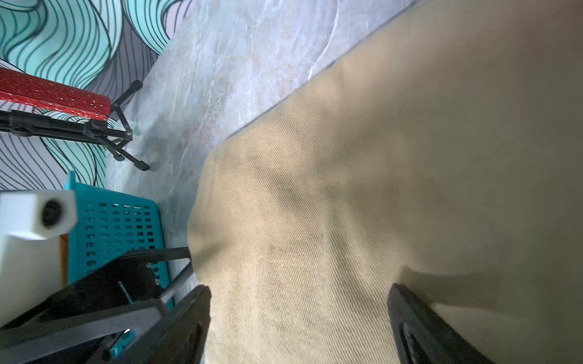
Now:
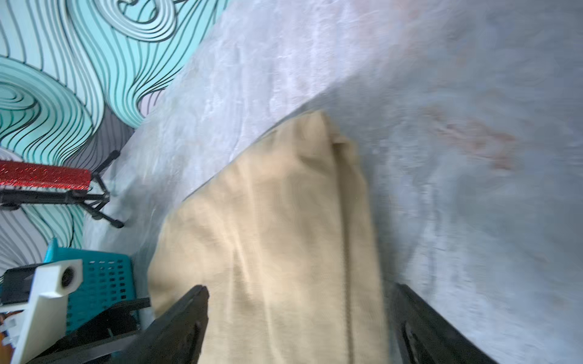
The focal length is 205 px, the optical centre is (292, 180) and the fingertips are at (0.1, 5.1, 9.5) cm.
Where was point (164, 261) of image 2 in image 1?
[211, 211]
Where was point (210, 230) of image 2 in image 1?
[286, 175]
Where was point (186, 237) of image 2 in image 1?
[247, 183]
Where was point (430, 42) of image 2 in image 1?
out of view
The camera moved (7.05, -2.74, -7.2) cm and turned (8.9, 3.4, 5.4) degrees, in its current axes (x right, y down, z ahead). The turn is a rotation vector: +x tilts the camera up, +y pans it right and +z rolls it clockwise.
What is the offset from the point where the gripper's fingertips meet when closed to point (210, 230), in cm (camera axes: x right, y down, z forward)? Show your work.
Match in image 1: (286, 175)
Lens distortion: small
Corrected for the turn = (286, 175) rotated by (-8.9, -3.4, -5.4) degrees = (275, 208)
Shift in x = 275 − 210 = 65 px
Pixels from centre = 275 − 292 = -17 px
Depth = (focal length × move right − pixels from centre × move ahead) ÷ shift = (205 × 7.05 − (-17) × (-7.2)) ÷ 65 = (1445.25 − 122.4) ÷ 65 = 1322.85 ÷ 65 = 20.4 cm
Right of the camera ≈ -8.2 cm
Down from the camera ≈ 4.6 cm
From the fingertips = (right, down, depth) − fingertips = (-8.2, 4.6, 20.4) − (0.1, 5.1, 9.5) = (-8.3, -0.5, 10.9) cm
Between the fingers? no
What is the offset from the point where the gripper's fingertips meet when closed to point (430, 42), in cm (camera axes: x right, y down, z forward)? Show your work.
Match in image 1: out of view, so can't triangulate
Depth by eye ≈ 13.5 cm
Right of the camera ≈ 9.1 cm
Down from the camera ≈ -8.5 cm
From the fingertips = (right, down, depth) − fingertips = (9.1, -8.5, 13.5) − (0.1, 5.1, 9.5) = (9.0, -13.6, 4.0) cm
Between the fingers? no
